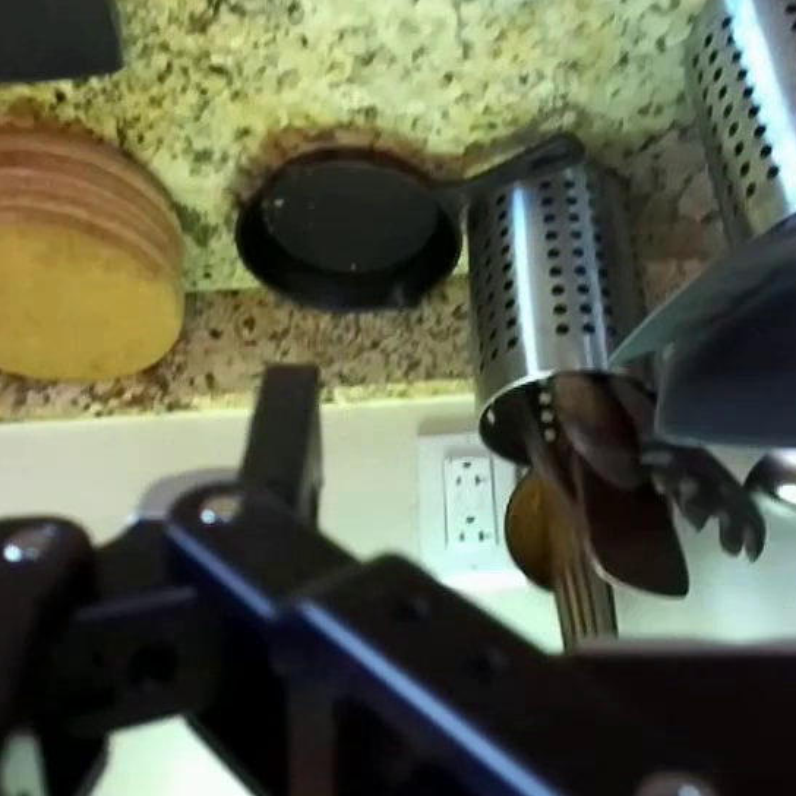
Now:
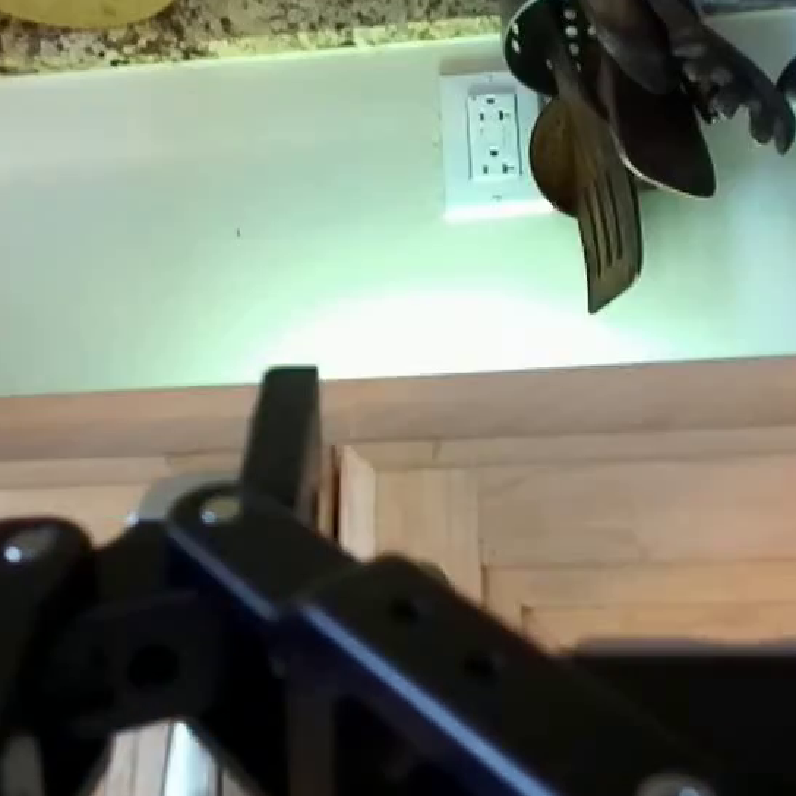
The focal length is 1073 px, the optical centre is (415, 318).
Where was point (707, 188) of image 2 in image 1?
[681, 586]
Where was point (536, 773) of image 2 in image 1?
on the gripper
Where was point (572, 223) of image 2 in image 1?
[549, 599]
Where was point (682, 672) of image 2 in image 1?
on the gripper
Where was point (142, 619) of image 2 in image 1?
on the gripper
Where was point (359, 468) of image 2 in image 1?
out of view
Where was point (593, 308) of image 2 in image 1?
hidden
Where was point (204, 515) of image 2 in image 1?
on the gripper
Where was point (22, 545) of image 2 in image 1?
on the gripper
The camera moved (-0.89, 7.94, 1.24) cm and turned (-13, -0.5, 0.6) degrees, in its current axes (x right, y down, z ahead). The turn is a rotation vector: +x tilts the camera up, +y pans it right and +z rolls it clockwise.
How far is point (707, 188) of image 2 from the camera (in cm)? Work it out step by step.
In image 1: (681, 586)
Lens distortion: small
Corrected for the turn = (681, 586) rotated by (13, 0.5, -0.6) degrees = (684, 335)
Parallax in y = 335 - 188 = 147 px
Pixels from centre = 335 - 318 = 17 px
Depth = (focal length × move down - pixels from centre × move ahead) / parallax = (1073 × 7.94 - 17 × 1.24) / 147 = (8519.62 - 21.08) / 147 = 8498.54 / 147 = 57.8 cm
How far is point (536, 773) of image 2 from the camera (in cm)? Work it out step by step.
In image 1: it moves with the camera, so can't triangulate
Depth ≈ 7.2 cm
